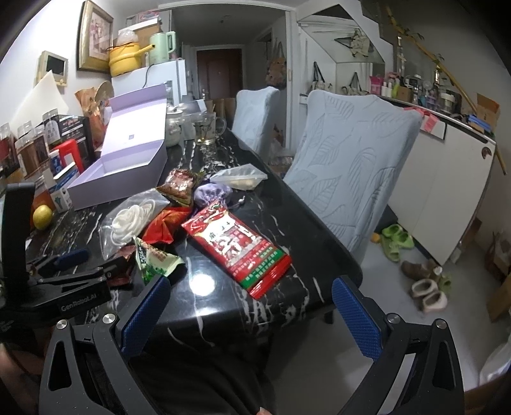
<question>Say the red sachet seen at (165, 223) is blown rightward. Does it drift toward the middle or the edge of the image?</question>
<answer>the middle</answer>
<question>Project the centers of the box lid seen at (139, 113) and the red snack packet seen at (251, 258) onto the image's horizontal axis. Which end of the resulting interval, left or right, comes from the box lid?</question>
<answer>left</answer>
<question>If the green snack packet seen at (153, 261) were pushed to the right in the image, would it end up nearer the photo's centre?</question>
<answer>yes</answer>
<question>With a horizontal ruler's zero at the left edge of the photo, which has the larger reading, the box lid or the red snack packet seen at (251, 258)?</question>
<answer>the red snack packet</answer>
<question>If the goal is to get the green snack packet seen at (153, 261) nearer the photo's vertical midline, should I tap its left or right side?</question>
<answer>left</answer>
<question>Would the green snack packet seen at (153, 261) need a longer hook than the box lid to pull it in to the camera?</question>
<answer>no</answer>
